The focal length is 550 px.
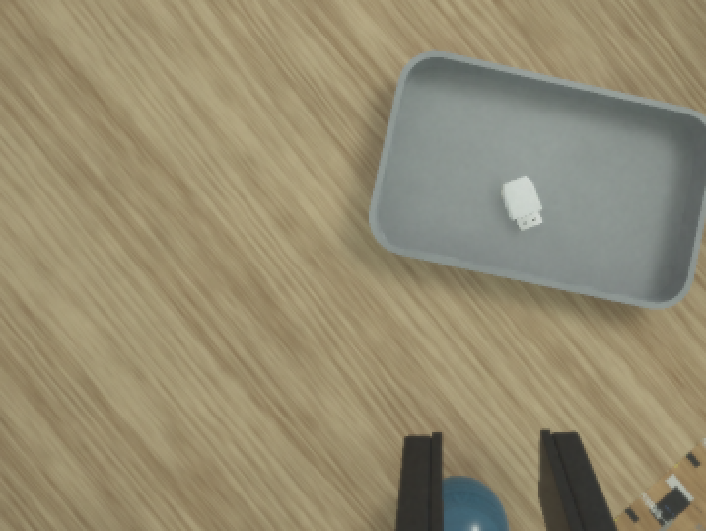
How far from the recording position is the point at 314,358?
1.268 ft

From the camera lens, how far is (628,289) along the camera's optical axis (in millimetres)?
351

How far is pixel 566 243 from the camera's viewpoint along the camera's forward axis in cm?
35.4

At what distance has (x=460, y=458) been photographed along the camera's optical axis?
0.380 metres

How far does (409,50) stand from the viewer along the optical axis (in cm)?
35.9

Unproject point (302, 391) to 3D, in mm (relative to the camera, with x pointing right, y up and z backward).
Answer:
(-30, -82, -389)

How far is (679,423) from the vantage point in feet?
1.173

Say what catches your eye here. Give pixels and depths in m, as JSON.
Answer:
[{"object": "plug", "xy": [521, 202], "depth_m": 0.348}, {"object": "tray", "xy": [580, 170], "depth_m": 0.348}]

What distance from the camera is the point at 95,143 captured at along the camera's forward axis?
39.3cm

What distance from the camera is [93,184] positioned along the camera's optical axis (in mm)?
396
